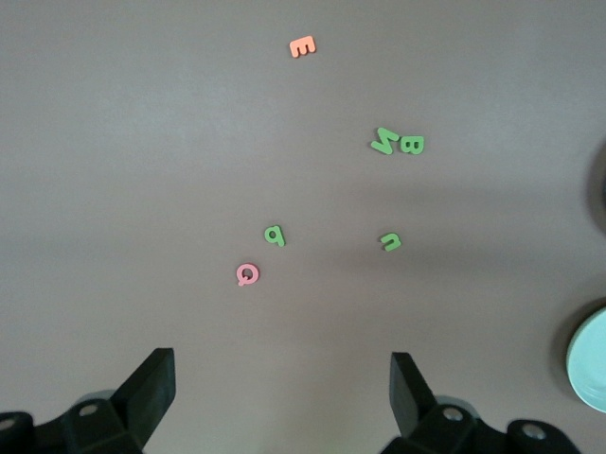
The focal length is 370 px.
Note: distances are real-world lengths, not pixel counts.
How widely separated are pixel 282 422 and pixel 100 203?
0.462 meters

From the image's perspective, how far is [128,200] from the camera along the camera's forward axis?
1.796 ft

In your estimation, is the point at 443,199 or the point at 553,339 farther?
the point at 553,339

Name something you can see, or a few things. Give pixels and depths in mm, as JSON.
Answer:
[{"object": "green letters", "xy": [276, 235], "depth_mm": 553}]

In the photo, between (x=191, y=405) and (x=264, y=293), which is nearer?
(x=264, y=293)

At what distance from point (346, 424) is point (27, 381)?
545 millimetres

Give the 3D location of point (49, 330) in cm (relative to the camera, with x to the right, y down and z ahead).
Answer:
(-42.1, 16.3, 59.6)

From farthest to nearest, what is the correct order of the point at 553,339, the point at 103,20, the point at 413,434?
the point at 553,339, the point at 103,20, the point at 413,434

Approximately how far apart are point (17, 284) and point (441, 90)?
2.329 feet

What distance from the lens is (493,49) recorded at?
49.3cm

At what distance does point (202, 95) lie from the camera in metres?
0.513

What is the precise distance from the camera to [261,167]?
0.534 metres

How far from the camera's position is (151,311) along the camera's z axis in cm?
58.5

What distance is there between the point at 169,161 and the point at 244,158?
11.1cm

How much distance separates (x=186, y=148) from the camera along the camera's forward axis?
52.9 cm

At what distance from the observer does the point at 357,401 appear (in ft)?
2.009

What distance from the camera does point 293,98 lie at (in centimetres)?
51.2

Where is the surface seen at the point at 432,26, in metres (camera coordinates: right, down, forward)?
(0.170, -0.275, 0.489)
